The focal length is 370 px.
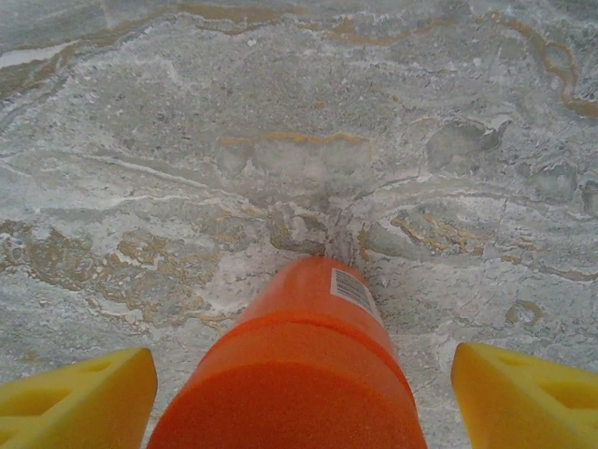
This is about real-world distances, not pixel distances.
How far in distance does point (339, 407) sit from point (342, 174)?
11.5 cm

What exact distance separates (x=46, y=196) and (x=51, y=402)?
14.0 cm

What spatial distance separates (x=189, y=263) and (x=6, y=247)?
0.096 metres

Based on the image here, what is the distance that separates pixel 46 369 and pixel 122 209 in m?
0.092

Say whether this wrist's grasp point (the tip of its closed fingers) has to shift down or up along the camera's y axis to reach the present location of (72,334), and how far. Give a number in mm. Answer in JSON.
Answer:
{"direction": "down", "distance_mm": 19}

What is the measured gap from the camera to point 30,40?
174 mm

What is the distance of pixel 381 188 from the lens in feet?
0.528

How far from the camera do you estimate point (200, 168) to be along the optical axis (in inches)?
6.65

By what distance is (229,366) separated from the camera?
0.211ft

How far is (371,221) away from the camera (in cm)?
16.2

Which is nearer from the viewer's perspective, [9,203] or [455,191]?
[455,191]

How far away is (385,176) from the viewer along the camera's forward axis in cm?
16.0

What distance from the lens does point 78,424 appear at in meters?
0.064

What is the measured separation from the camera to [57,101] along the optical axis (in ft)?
0.572

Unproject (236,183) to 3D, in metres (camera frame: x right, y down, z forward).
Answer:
(-0.029, -0.019, 0.168)

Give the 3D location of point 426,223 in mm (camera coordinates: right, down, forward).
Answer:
(55, -1, 160)

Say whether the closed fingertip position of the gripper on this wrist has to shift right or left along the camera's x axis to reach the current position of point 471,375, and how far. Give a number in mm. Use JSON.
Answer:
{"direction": "right", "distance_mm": 39}

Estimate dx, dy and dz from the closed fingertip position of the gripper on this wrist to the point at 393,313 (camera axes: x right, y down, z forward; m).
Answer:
(0.041, 0.004, 0.070)

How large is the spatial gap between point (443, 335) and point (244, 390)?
4.94 inches

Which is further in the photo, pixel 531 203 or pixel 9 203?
pixel 9 203

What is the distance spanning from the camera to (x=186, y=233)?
17.1 cm

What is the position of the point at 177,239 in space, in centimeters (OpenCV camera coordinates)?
(-5.8, 0.7, 17.2)

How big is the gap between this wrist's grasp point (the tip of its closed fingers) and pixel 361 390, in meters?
0.034

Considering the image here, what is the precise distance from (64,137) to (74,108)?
0.048 feet
